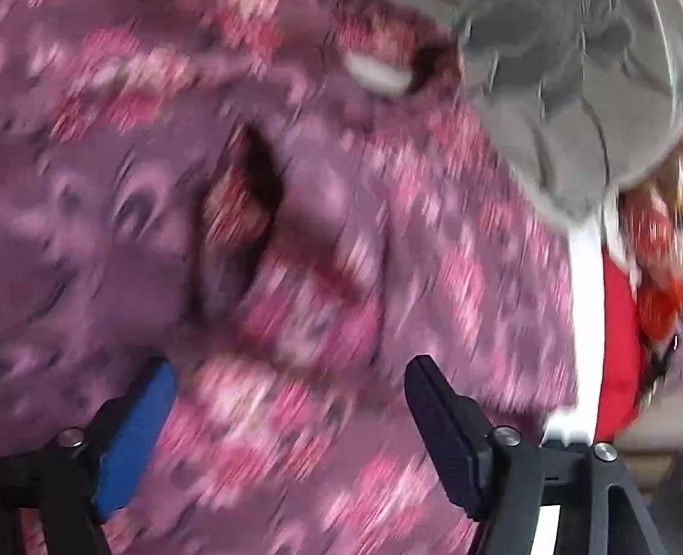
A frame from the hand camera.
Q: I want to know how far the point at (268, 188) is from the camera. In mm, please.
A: 131 mm.
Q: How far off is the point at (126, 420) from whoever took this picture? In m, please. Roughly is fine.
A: 0.07 m.
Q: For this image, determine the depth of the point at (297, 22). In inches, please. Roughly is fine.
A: 5 in.
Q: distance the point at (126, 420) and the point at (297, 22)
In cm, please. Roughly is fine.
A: 15 cm.
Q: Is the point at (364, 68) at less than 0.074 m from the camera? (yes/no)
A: No.
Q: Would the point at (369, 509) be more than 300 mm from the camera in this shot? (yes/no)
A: No.
